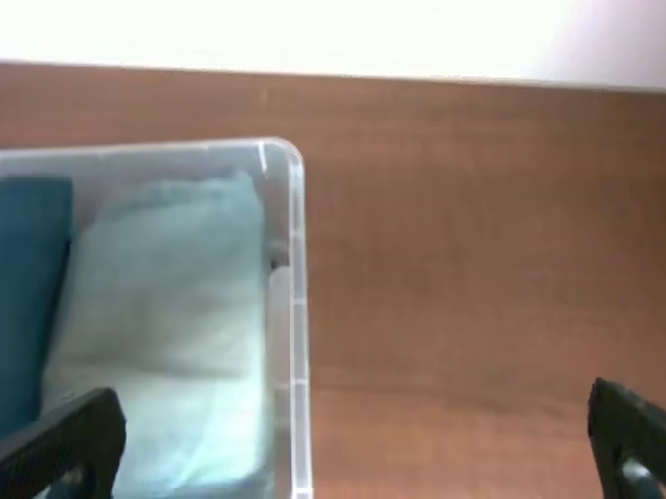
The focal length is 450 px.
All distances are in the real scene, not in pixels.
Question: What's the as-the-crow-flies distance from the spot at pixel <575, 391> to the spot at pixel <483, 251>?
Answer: 0.153 m

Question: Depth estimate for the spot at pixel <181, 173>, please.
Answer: 0.376 m.

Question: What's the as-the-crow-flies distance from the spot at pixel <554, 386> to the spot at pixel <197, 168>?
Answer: I'd say 0.358 m.

